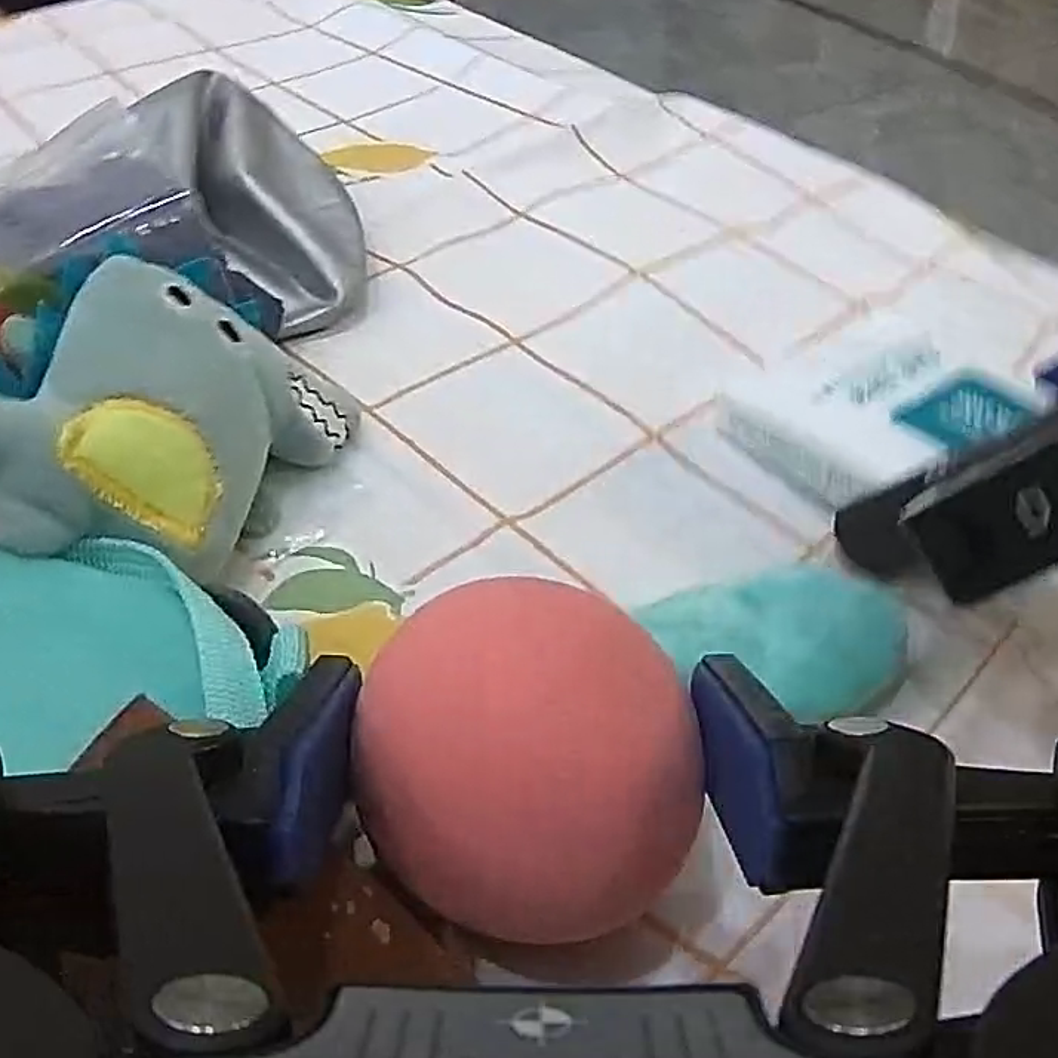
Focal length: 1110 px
Question: From the camera's view, which side of the teal plush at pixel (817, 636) should you push, right or left, to slide it toward the pink ball?
Answer: right

Question: If the left half of the photo were blacked out, could you still see the teal plush?
Answer: yes

Question: If the camera faces along -z, as in OpenGL, which would have the smaller z coordinate, the pink ball or the teal plush?
Answer: the teal plush

Question: If the teal plush and the pink ball were slid sideways until both sat on one line of sight from the camera, which would be hidden behind the other, the teal plush or the pink ball?
Answer: the teal plush

